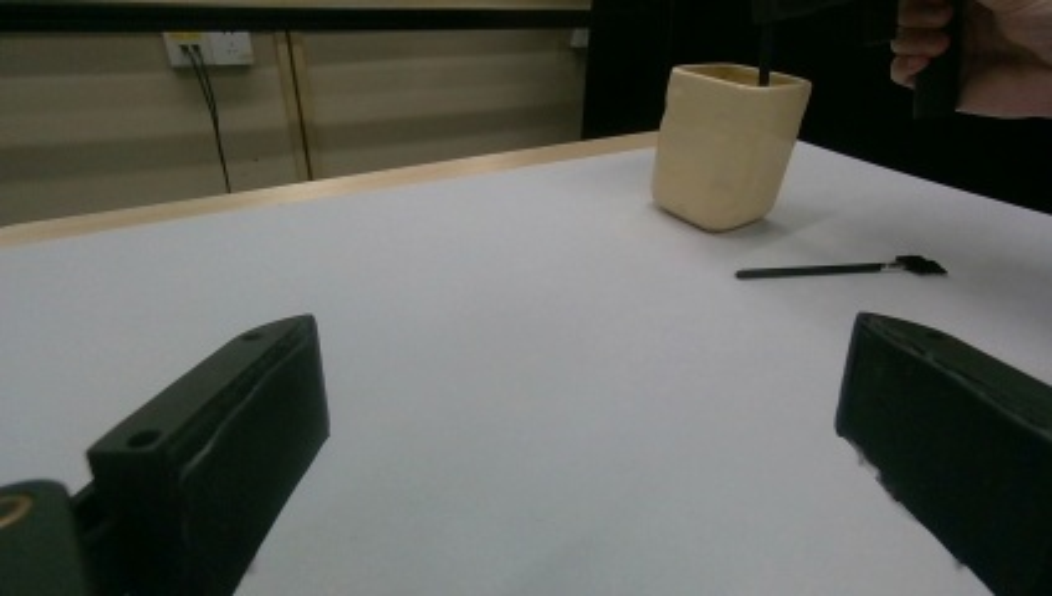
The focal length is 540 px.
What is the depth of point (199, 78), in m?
1.215
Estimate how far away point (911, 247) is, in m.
0.420
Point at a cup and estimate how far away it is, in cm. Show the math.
Location: (733, 117)
Edge pixels: (658, 134), (787, 160)
Size in the image = sqrt((787 - 658)^2 + (160 - 134)^2) = 132 px
True size: about 9.7 cm
Distance = focal length * true size / size in the image = 540 * 9.7 / 132 = 39.7 cm
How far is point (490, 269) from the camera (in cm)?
34.9
